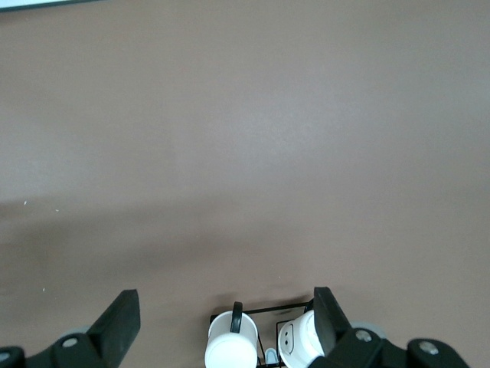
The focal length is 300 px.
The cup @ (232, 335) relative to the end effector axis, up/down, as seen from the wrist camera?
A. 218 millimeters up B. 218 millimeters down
B. 218 millimeters down
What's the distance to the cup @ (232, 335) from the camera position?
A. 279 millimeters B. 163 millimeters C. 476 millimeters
C. 476 millimeters
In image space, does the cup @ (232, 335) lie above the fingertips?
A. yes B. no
B. no
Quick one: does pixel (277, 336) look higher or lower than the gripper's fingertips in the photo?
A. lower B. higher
A. lower
